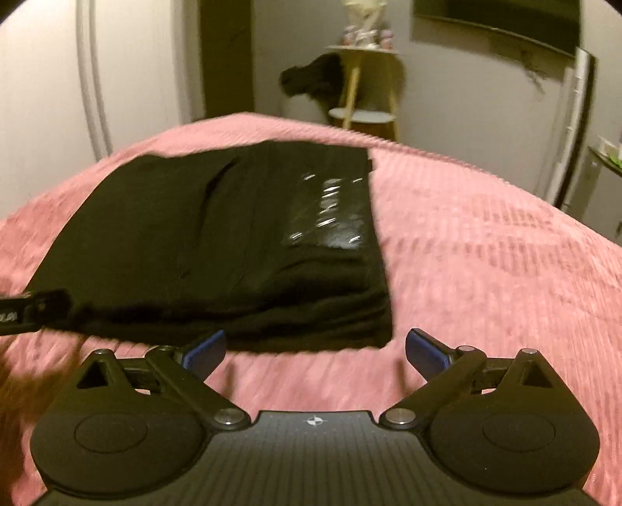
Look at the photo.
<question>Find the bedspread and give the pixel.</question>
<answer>(486, 253)</answer>
